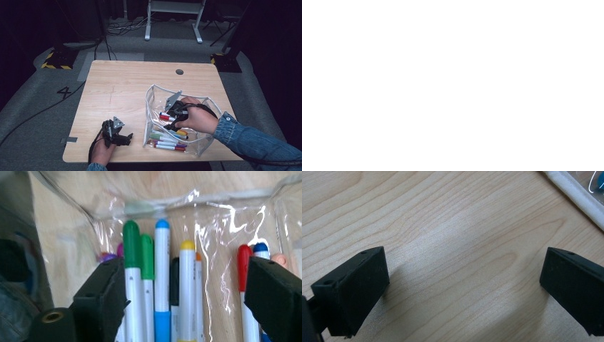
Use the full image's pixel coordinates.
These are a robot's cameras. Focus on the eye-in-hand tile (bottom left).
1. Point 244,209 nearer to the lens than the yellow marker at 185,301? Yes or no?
no
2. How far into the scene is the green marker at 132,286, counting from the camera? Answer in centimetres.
I'd say 19.6cm.
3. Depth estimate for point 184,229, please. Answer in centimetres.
22.6cm or so.
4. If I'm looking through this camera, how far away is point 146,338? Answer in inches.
7.7in from the camera.
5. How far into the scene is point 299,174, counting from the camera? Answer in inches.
Roughly 9.0in.
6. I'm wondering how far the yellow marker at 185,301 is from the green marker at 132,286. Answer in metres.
About 0.050m.
